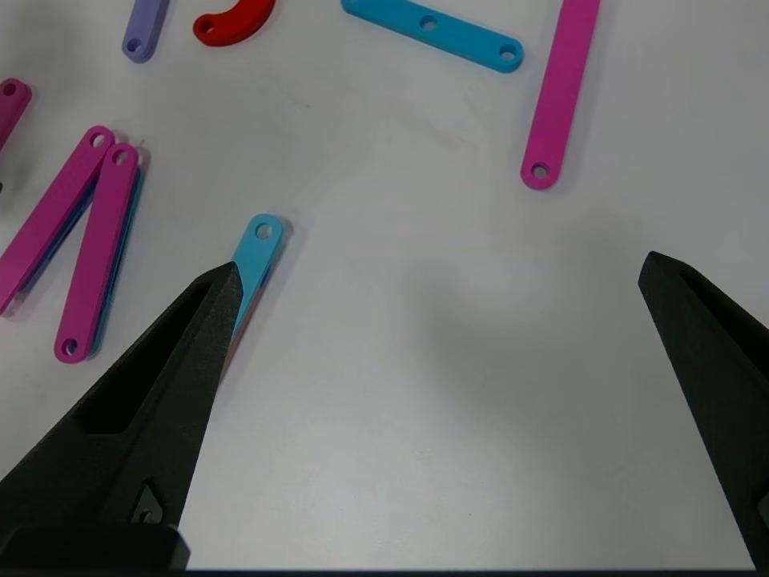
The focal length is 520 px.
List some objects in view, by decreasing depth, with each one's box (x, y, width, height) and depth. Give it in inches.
blue plastic strip: [341, 0, 183, 73]; 11.5 in
magenta plastic strip: [54, 143, 85, 221]; 11.4 in
blue plastic strip: [232, 214, 53, 123]; 11.0 in
magenta plastic strip: [521, 0, 79, 190]; 10.8 in

